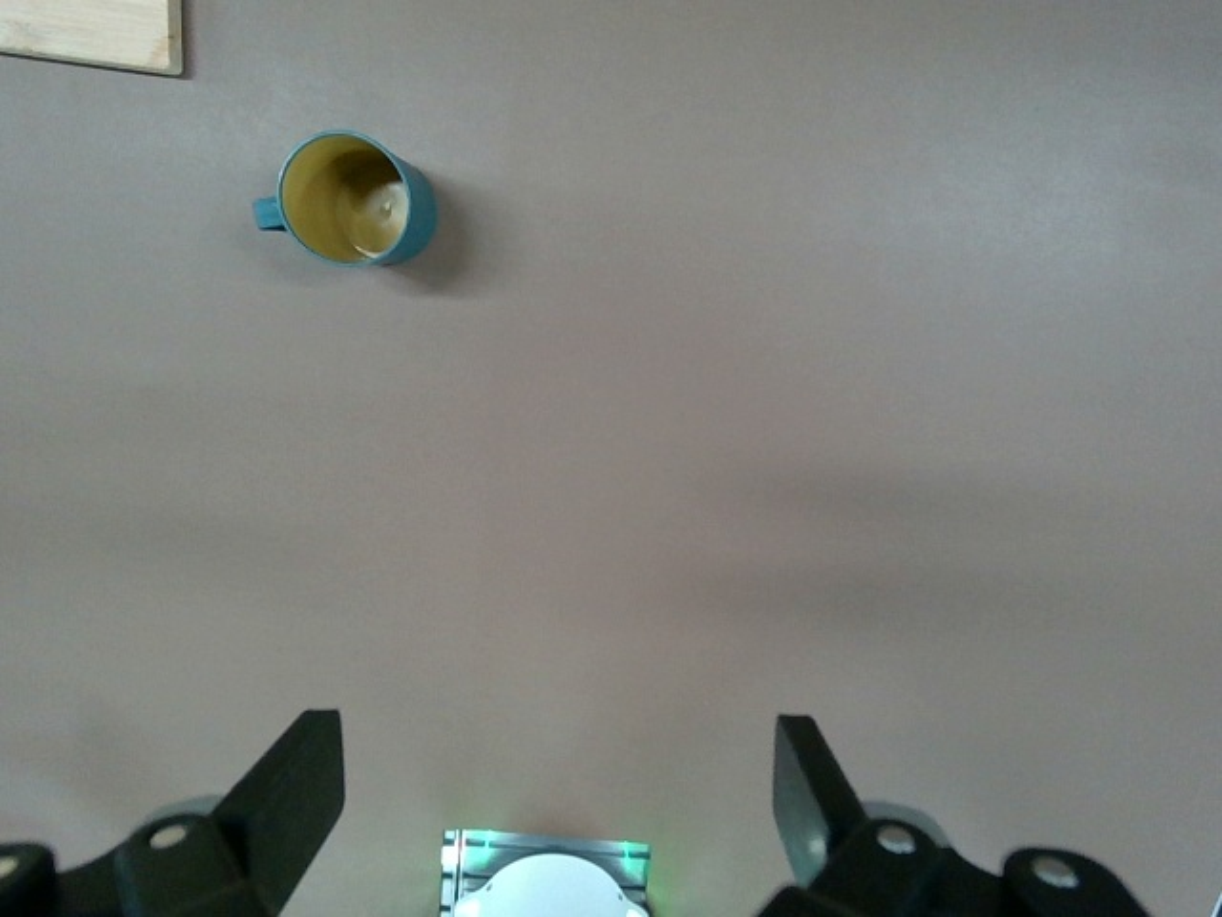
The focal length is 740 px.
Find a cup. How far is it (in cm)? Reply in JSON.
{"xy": [358, 205], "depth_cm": 54.4}
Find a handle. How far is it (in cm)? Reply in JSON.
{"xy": [270, 218], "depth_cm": 47.0}
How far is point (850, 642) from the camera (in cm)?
64.5
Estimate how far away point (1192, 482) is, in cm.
61.1
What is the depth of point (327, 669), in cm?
64.4
